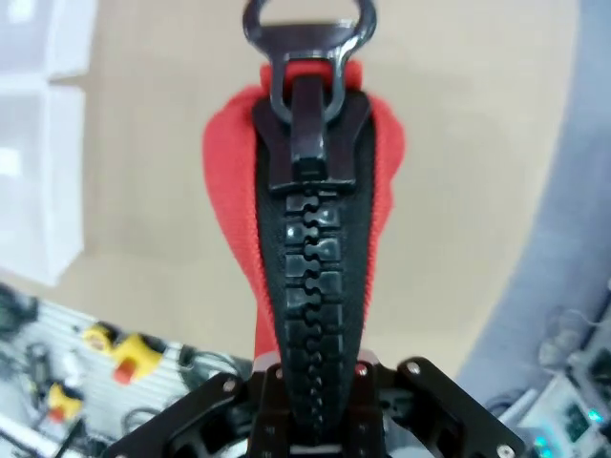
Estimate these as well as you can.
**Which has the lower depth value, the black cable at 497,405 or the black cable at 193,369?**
black cable at 193,369

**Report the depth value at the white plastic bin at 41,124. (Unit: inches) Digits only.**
12.0

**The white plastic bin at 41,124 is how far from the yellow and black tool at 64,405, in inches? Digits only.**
27.2

